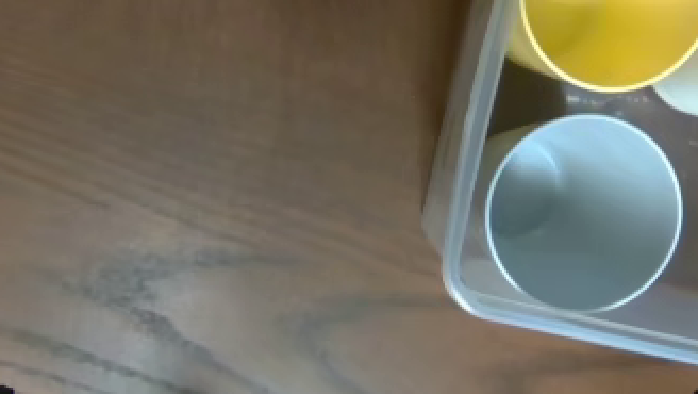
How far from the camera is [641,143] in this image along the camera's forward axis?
26.1 cm

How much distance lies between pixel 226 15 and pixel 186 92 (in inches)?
1.61

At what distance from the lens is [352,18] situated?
329 mm

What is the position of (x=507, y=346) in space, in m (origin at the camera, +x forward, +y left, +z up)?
(0.359, -0.081, -0.076)

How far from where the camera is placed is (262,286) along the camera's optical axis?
0.342m

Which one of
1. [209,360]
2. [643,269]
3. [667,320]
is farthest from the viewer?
[209,360]

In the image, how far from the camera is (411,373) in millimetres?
356

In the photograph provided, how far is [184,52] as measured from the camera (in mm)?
323

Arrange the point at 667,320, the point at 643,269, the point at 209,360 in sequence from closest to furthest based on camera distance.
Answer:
1. the point at 643,269
2. the point at 667,320
3. the point at 209,360

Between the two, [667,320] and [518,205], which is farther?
[518,205]

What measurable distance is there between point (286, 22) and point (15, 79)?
12.9 centimetres

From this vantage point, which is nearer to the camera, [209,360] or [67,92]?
[67,92]

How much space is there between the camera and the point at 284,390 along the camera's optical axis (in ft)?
1.148

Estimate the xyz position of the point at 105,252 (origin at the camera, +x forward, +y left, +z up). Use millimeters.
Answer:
(332, 118, -26)

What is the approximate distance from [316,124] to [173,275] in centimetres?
10.1

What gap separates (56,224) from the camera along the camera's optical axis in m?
0.328

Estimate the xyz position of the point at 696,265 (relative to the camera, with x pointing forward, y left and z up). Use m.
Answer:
(0.362, -0.181, -0.035)

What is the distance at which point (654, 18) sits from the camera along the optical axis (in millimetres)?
276

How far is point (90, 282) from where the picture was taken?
1.092 feet

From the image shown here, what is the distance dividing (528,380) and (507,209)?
3.60 inches

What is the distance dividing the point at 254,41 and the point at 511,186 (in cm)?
14.4

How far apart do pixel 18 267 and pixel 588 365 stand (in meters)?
0.291

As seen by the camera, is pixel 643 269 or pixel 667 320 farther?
pixel 667 320
